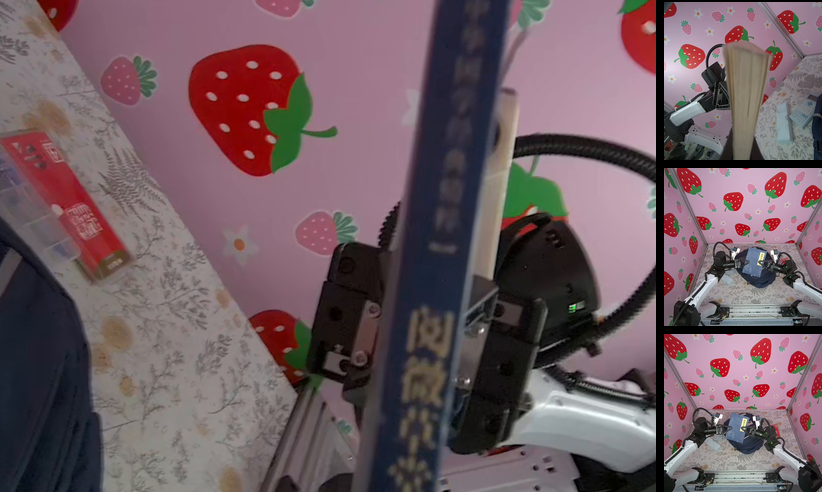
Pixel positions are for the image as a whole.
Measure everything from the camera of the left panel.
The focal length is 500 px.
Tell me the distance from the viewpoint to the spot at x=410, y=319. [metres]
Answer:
Approximately 0.066 metres.
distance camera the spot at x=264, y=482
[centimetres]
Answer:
Approximately 60.7 centimetres.
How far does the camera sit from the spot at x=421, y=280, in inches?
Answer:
Approximately 2.6 inches.
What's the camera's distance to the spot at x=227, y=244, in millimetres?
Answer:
Approximately 808 millimetres.
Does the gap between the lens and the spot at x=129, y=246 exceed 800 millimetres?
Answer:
No.
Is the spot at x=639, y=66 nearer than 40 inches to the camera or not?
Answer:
Yes.
